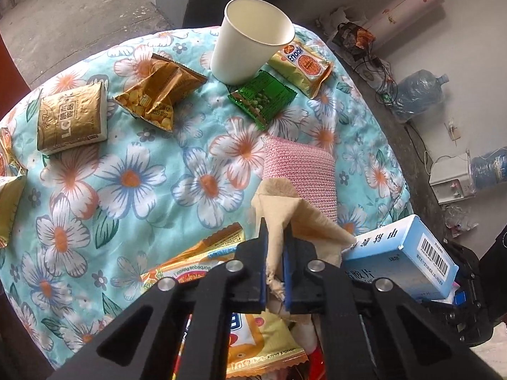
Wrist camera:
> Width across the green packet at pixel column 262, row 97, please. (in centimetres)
About 5.0 centimetres
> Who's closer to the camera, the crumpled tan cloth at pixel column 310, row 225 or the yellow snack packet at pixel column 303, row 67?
The crumpled tan cloth
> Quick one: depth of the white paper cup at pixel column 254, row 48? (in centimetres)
About 16.8 centimetres
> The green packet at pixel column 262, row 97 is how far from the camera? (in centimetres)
About 22.8 centimetres
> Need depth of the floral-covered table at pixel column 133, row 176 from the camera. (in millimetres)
About 157 millimetres
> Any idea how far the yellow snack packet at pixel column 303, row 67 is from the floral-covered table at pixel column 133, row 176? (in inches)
About 9.6 inches
